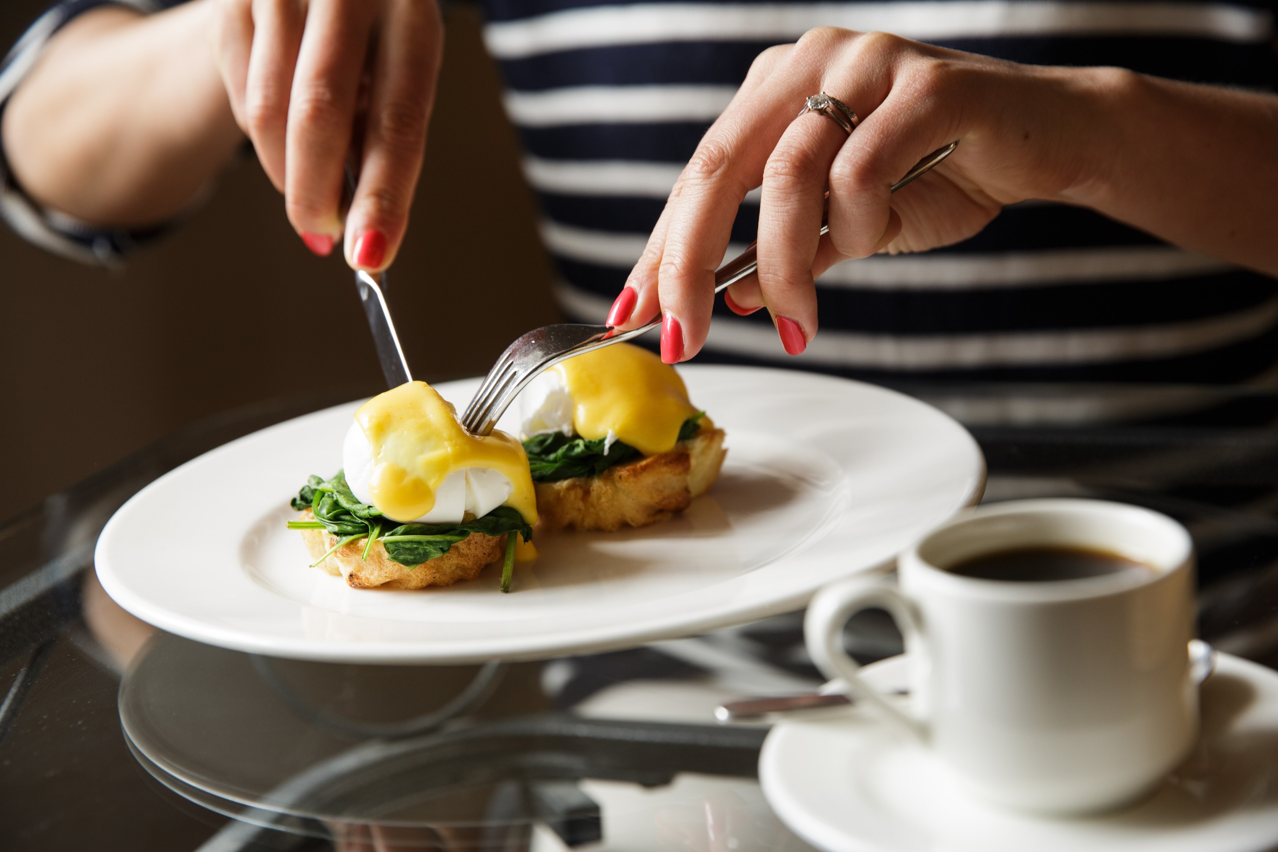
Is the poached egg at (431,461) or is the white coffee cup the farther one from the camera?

The poached egg

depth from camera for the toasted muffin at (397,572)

52.7 centimetres

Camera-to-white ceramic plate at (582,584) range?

52.2 centimetres

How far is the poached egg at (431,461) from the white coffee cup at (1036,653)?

22.0 centimetres

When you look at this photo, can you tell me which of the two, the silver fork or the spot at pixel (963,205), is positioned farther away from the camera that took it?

The spot at pixel (963,205)

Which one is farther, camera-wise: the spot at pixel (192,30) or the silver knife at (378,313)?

The spot at pixel (192,30)

